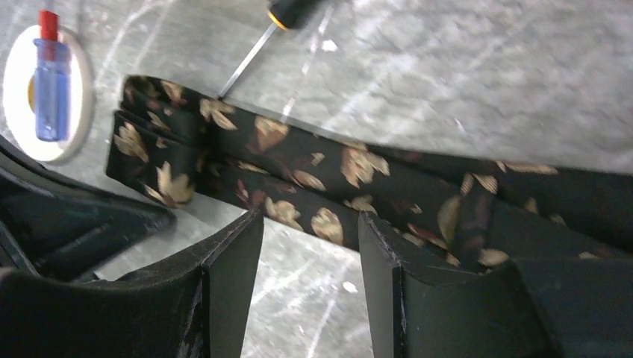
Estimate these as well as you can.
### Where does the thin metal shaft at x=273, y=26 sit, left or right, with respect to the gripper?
left

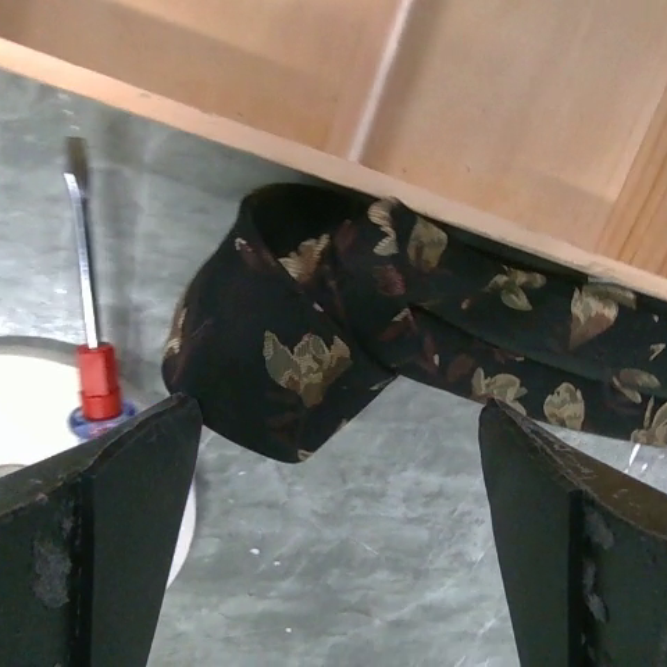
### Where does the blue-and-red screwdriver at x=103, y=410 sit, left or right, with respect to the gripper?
left

